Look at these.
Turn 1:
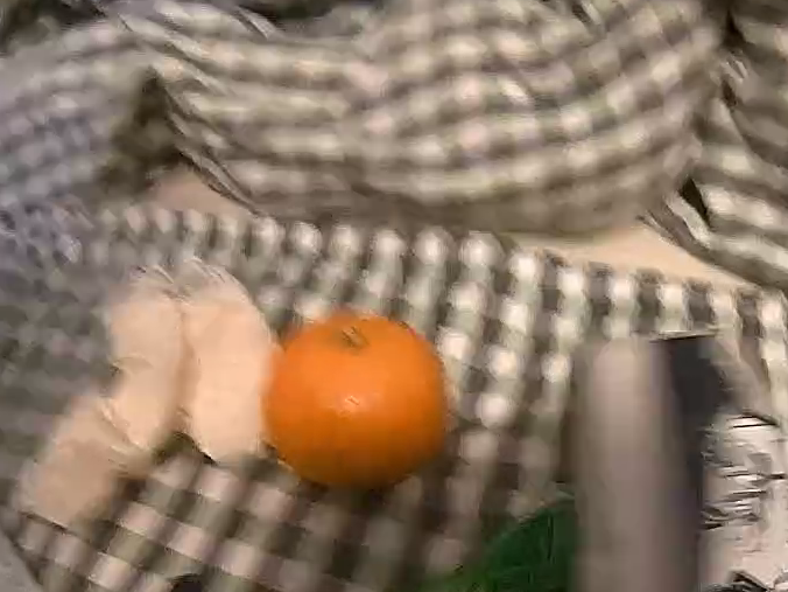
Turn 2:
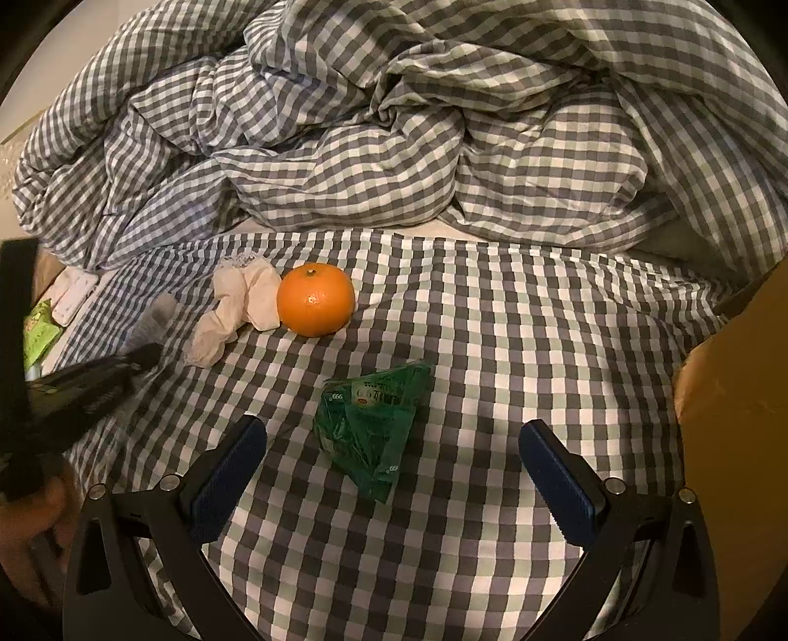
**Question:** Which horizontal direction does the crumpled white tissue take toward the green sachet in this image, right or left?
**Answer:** right

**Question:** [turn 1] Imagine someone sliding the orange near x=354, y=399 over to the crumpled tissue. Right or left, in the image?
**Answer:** left

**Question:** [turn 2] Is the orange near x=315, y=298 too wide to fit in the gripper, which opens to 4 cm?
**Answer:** yes

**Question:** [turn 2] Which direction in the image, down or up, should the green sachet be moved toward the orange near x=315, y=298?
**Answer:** up

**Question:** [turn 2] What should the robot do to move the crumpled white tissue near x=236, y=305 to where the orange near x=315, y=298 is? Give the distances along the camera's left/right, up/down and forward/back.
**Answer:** right 6.1 cm; up 0.3 cm; back 0.3 cm

